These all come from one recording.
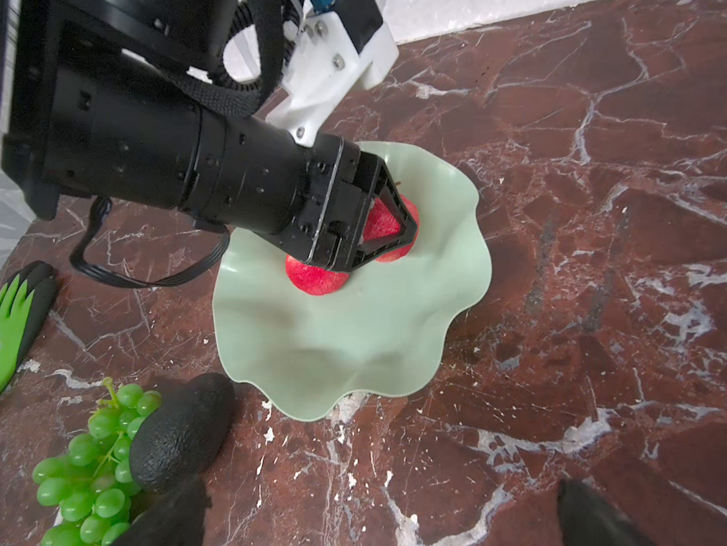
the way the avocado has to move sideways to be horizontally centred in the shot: right.
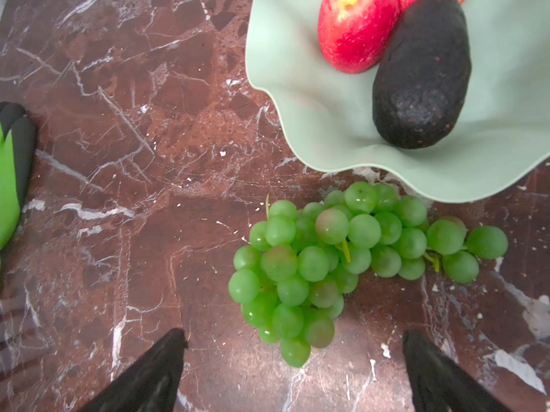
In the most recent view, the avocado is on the right.
